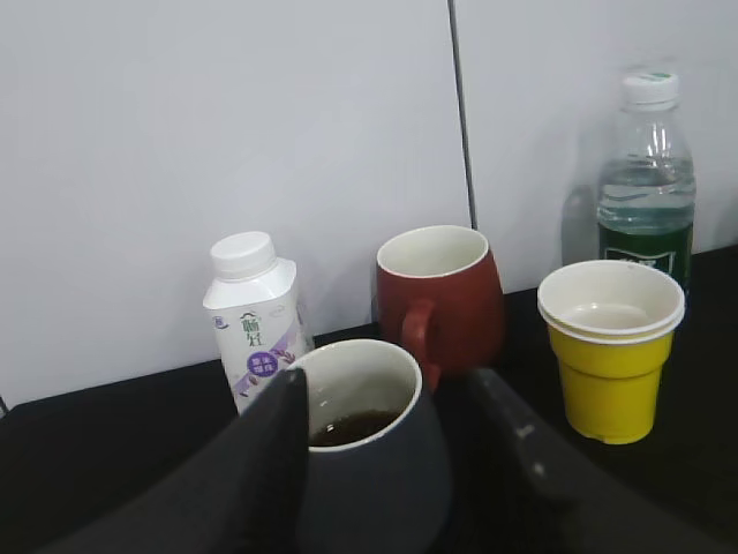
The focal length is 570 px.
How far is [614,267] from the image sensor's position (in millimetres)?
327

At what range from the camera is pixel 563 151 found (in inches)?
16.74

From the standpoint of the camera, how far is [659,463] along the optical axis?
0.295 m

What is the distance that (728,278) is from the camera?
1.410 ft

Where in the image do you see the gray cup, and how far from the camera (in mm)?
(375,491), 244 mm

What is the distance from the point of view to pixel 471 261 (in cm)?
37.7

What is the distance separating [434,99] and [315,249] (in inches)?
5.55

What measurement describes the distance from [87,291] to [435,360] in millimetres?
266

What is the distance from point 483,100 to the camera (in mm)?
403

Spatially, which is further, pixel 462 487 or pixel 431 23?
pixel 431 23

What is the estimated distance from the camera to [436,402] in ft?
1.181

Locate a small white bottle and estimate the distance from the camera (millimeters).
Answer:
(255,317), 351 millimeters

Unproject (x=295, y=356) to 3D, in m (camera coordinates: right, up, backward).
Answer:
(-0.047, -0.063, -0.367)

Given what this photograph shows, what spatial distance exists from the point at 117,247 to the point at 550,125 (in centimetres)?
32.9

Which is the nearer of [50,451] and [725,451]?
[725,451]

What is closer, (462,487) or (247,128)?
(462,487)

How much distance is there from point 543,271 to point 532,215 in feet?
0.168

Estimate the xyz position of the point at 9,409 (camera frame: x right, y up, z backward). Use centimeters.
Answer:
(-28.5, -12.0, -45.4)

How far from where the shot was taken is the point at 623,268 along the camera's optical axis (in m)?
0.324
